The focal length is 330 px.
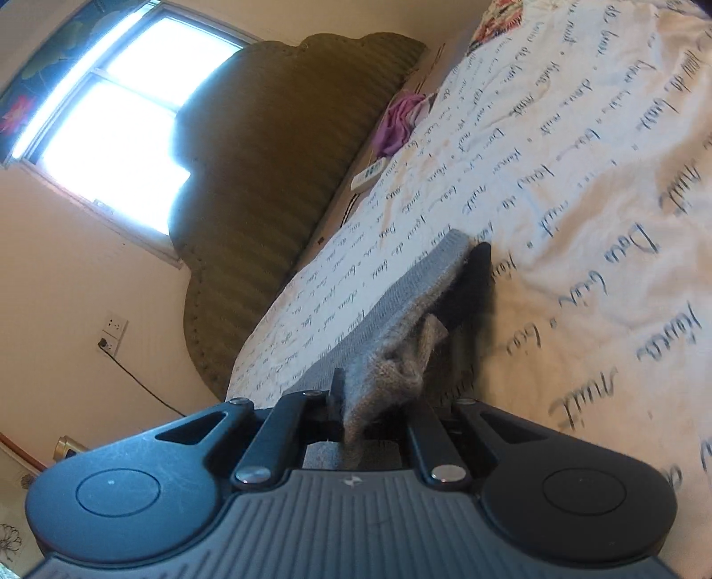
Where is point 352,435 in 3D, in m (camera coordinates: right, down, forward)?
(0.000, 0.039, 0.090)

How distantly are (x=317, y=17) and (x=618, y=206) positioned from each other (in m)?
1.971

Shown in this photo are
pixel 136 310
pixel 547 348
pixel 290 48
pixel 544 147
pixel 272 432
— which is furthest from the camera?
pixel 290 48

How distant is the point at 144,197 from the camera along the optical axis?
1.111 meters

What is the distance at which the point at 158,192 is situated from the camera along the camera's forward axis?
1.132 metres

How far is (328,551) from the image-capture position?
3.8 cm

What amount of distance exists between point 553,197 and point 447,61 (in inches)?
44.27

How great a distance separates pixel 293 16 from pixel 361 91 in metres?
0.664

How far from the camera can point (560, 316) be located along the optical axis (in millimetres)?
180

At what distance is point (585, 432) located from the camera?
0.131m

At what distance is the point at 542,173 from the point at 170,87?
61.72 inches

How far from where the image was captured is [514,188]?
274 millimetres

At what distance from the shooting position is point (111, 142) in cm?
103.5

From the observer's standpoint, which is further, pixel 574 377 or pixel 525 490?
pixel 574 377

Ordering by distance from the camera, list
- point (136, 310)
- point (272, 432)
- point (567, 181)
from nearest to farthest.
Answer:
point (272, 432) → point (567, 181) → point (136, 310)

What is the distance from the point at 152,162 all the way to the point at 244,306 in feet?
2.437

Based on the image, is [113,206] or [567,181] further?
[113,206]

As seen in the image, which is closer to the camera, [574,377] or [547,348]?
[574,377]

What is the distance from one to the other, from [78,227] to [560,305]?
1484 mm

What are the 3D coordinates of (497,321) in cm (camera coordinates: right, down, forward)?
(10.6, 1.6, 22.7)

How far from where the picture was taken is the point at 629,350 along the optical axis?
0.130 meters

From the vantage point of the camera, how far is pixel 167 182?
3.759 feet

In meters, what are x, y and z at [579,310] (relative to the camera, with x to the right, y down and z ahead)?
(0.139, 0.007, 0.170)
